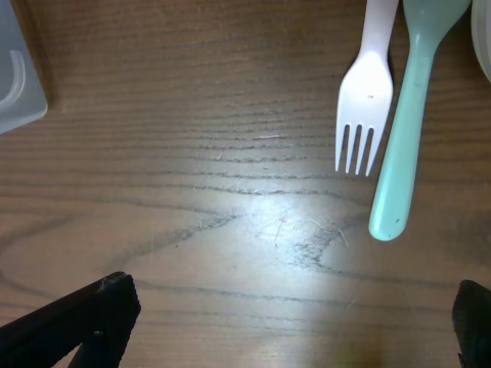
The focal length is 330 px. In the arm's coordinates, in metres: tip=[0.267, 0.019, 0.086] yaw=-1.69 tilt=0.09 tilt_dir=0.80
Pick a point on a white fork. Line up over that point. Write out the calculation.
White fork: pixel (367, 83)
Spot straight below the gripper: (304, 180)
Error right in the picture ≈ 0.029 m
Error up in the picture ≈ 0.054 m
Picture right, in the arm's axes = (cos(yaw), sin(yaw)) = (cos(-1.69), sin(-1.69)) = (-0.119, -0.993)
Picture up, in the arm's axes = (-sin(yaw), cos(yaw)) = (0.993, -0.119)
Move = error right × picture right + error up × picture up = 0.029 × (-0.119, -0.993) + 0.054 × (0.993, -0.119) = (0.050, -0.035) m
New position = tip + move = (0.267, 0.019) + (0.050, -0.035) = (0.317, -0.016) m
Distance to move = √(0.050² + (-0.035)²) = 0.061 m
Lined up to begin with (within 0.02 m)? 0.061 ≥ 0.02, so no
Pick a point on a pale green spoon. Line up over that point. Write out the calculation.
Pale green spoon: pixel (433, 15)
Spot straight below the gripper: (304, 180)
Error right in the picture ≈ 0.056 m
Error up in the picture ≈ 0.083 m
Picture right, in the arm's axes = (cos(yaw), sin(yaw)) = (cos(-1.69), sin(-1.69)) = (-0.119, -0.993)
Picture up, in the arm's axes = (-sin(yaw), cos(yaw)) = (0.993, -0.119)
Move = error right × picture right + error up × picture up = 0.056 × (-0.119, -0.993) + 0.083 × (0.993, -0.119) = (0.076, -0.065) m
New position = tip + move = (0.267, 0.019) + (0.076, -0.065) = (0.343, -0.046) m
Distance to move = √(0.076² + (-0.065)²) = 0.100 m
Lined up to begin with (within 0.02 m)? 0.100 ≥ 0.02, so no
